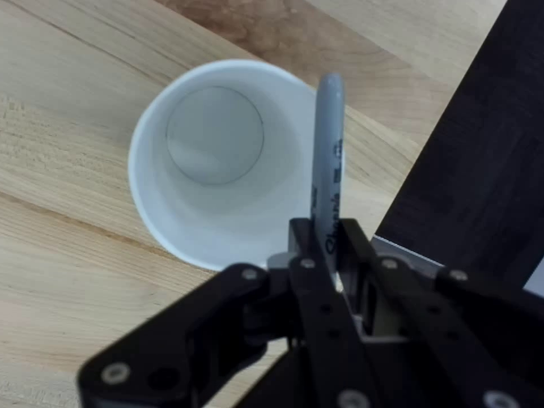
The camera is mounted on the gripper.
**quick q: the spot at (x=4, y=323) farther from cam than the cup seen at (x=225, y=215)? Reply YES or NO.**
YES

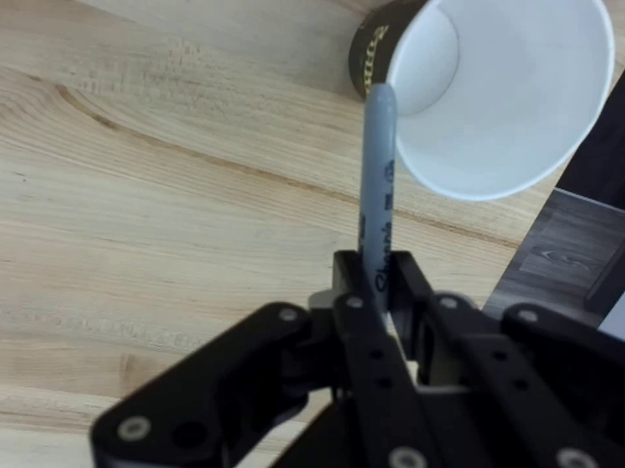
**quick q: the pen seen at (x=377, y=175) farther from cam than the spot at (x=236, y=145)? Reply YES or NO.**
NO

